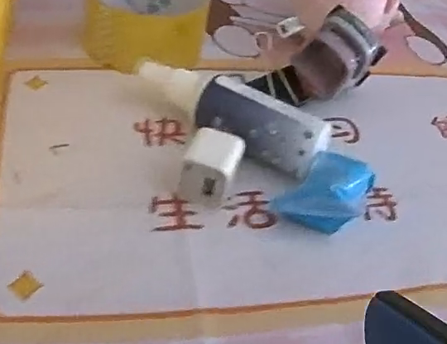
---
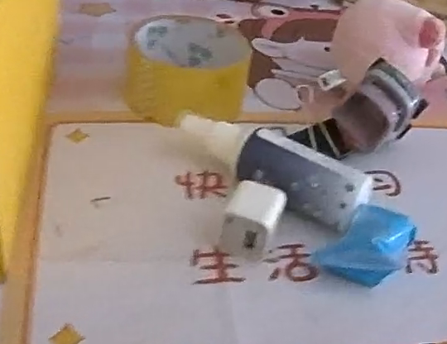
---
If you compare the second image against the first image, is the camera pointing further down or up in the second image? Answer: up
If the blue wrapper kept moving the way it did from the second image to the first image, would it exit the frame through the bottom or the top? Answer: the top
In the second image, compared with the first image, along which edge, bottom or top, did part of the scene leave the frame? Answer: bottom
